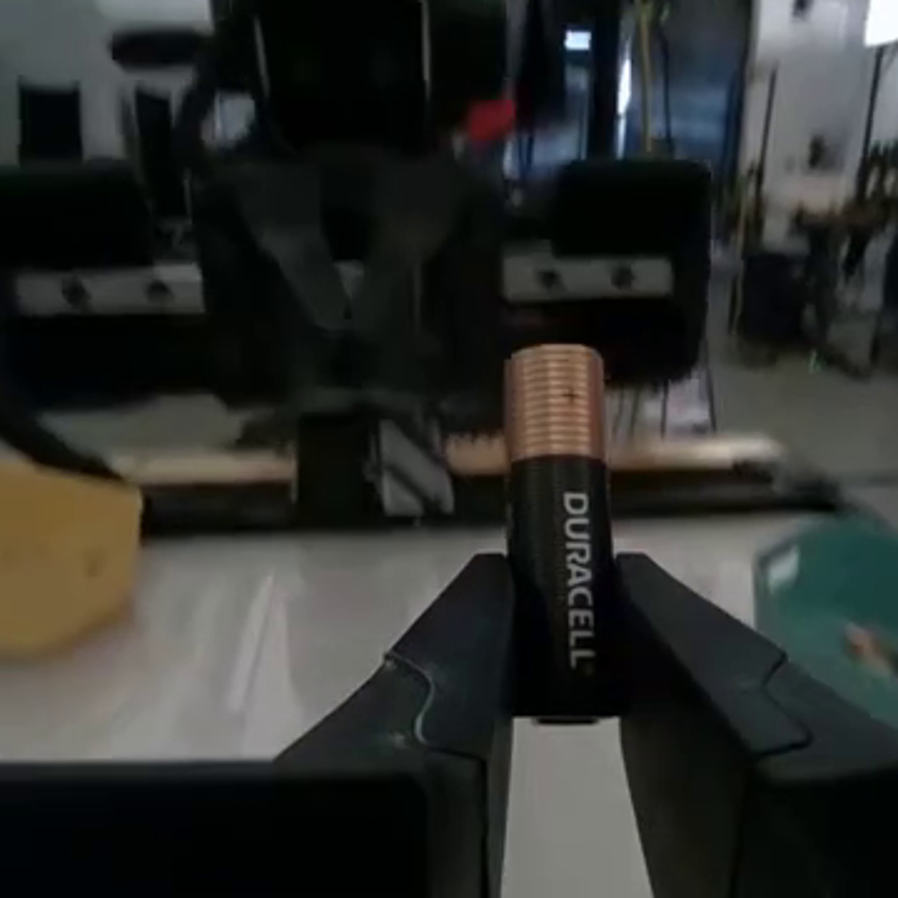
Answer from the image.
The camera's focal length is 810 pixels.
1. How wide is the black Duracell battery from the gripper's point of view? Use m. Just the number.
0.013
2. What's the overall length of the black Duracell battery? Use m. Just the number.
0.049
